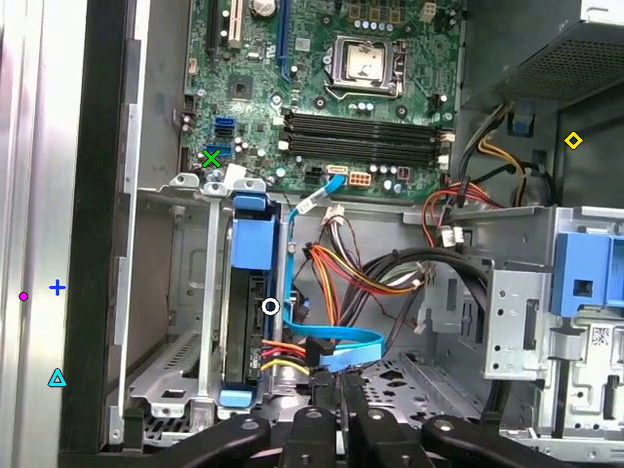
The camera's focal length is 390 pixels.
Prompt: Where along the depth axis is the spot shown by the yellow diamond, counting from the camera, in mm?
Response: About 356 mm.

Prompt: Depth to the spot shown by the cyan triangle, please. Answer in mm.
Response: Its depth is about 360 mm.

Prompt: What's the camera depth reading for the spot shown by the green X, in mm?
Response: Maybe 345 mm.

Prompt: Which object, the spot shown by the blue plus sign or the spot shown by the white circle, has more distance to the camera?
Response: The spot shown by the blue plus sign is more distant.

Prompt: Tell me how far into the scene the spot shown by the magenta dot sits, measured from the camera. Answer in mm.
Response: About 355 mm from the camera.

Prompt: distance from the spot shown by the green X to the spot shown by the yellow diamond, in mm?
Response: Roughly 335 mm.

